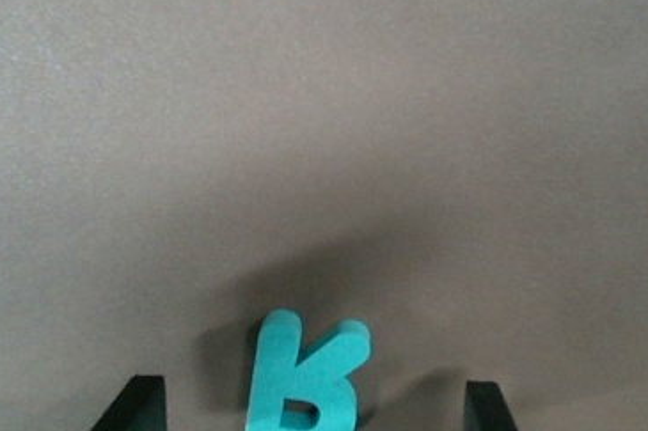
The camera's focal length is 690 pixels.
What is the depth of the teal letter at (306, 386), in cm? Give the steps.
Real span ≈ 2.4 cm
Endpoints: (252, 379), (354, 393)
Span in the image = sqrt((354 - 252)^2 + (393 - 379)^2) = 103 px
Depth = focal length * real span / span in the image = 690 * 2.4 / 103 = 16.1 cm
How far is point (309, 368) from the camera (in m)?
0.156
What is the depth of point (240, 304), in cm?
16.0
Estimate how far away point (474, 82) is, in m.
0.149
